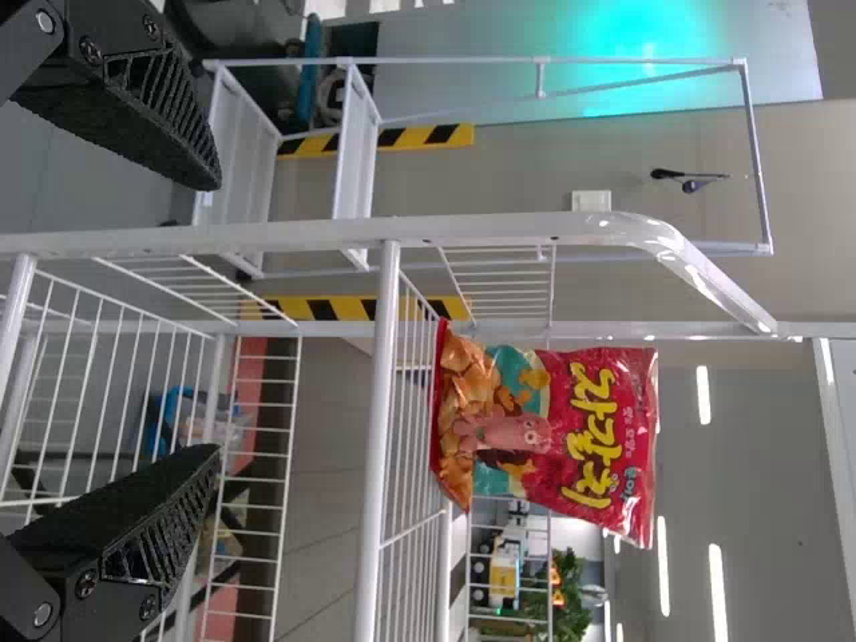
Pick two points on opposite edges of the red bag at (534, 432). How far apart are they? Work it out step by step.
Actual size ≈ 19.9 cm
Endpoints: (434, 420), (653, 448)
Size in the image = sqrt((653 - 434)^2 + (448 - 420)^2) = 221 px
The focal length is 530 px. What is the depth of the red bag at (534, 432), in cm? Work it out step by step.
Distance = focal length * actual size / size in the image = 530 * 19.9 / 221 = 47.7 cm
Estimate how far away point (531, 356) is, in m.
0.491
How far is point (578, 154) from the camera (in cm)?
169.6
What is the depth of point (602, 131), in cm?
169.8
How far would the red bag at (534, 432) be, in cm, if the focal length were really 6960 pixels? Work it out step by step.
Distance = focal length * actual size / size in the image = 6960 * 19.9 / 221 = 626.7 cm
